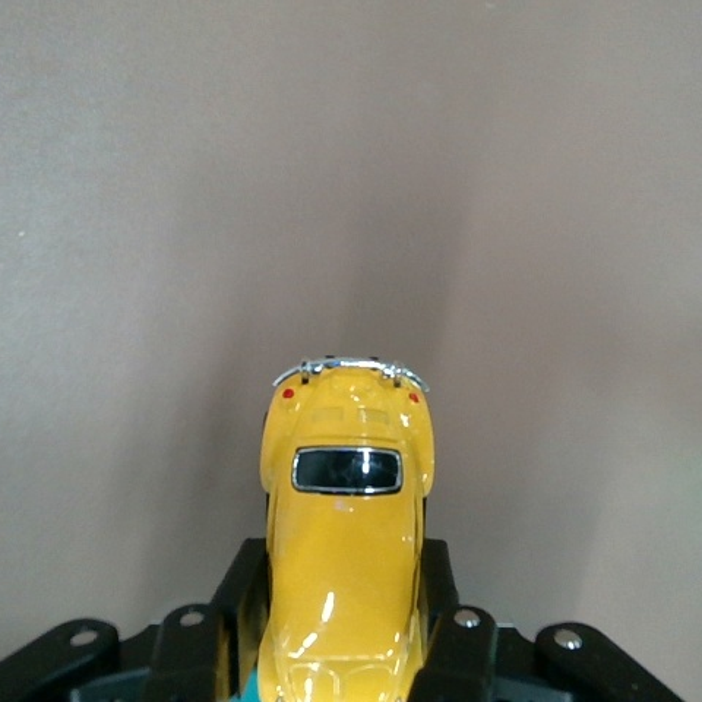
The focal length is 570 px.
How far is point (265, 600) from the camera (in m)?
0.150
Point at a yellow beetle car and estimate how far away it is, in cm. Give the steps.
Pixel: (347, 446)
Edge pixels: (268, 529), (423, 531)
Apparent span = √((423 - 268)² + (531 - 529)²) = 155 px
Actual span ≈ 4.0 cm
Depth = focal length · actual span / apparent span = 570 · 4.0 / 155 = 14.7 cm
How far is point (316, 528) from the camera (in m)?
0.138
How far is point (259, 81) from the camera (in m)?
0.248
